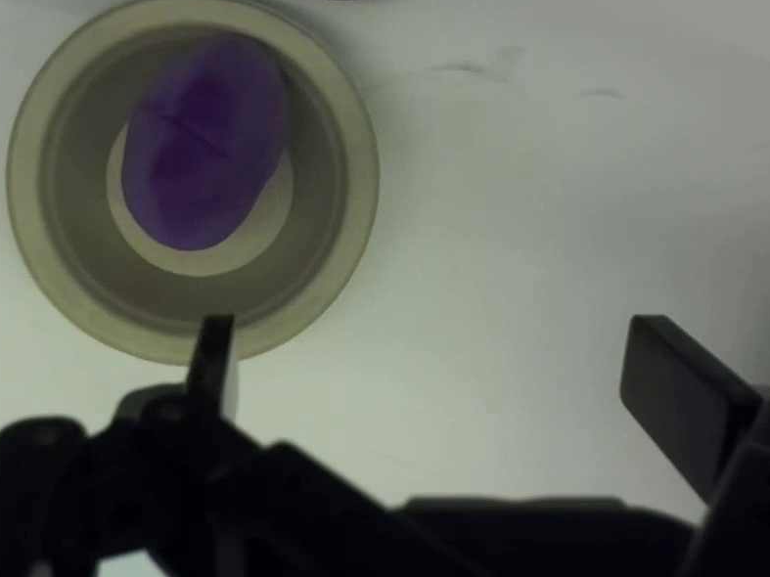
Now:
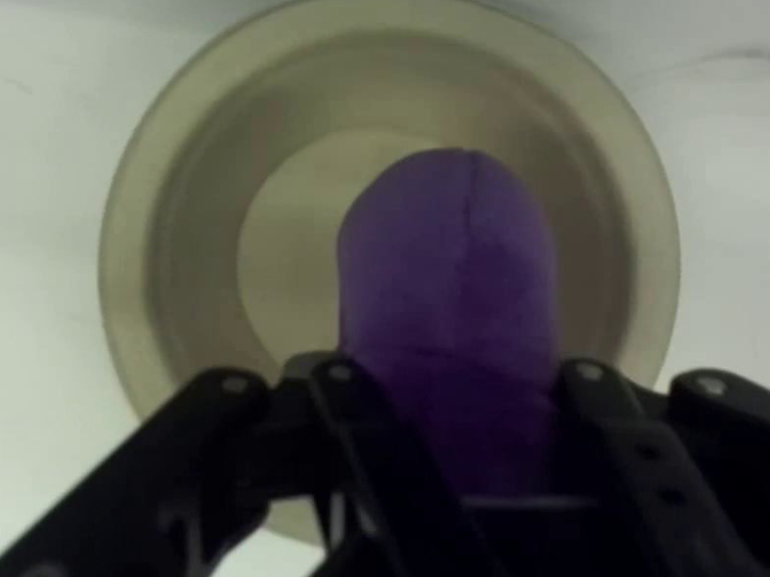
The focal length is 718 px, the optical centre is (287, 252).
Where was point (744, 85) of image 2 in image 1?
[458, 88]
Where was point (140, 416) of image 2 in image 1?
[29, 272]
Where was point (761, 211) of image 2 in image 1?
[464, 173]
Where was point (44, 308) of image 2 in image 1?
out of view
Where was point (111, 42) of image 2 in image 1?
[27, 18]
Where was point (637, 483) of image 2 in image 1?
on the gripper
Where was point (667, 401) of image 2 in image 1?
on the gripper
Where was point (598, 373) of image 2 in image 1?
on the gripper
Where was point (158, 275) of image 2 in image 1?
[47, 181]
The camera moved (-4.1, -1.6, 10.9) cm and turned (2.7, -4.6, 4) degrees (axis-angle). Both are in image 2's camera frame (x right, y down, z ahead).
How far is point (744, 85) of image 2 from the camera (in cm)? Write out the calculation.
In image 1: (458, 88)
Lens distortion: small
With the camera's turn undone = (458, 88) rotated by (-2.7, 4.6, -4) degrees = (507, 106)
Parallax in x = 507 − 744 = -237 px
Pixels from centre = 507 − 287 = 220 px
Depth = (focal length × move right − pixels from centre × move ahead) ÷ parallax = (718 × (-4.1) − 220 × 10.9) ÷ (-237) = (-2943.8 − 2398) ÷ (-237) = -5341.8 ÷ (-237) = 22.5 cm
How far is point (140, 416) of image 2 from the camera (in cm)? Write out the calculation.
In image 1: (29, 272)
Lens distortion: small
With the camera's turn undone = (29, 272) rotated by (-2.7, 4.6, -4) degrees = (95, 321)
Parallax in y = 321 − 416 = -95 px
Pixels from centre = 321 − 252 = 69 px
Depth = (focal length × move down − pixels from centre × move ahead) ÷ parallax = (718 × (-1.6) − 69 × 10.9) ÷ (-95) = (-1148.8 − 752.1) ÷ (-95) = -1900.9 ÷ (-95) = 20.0 cm
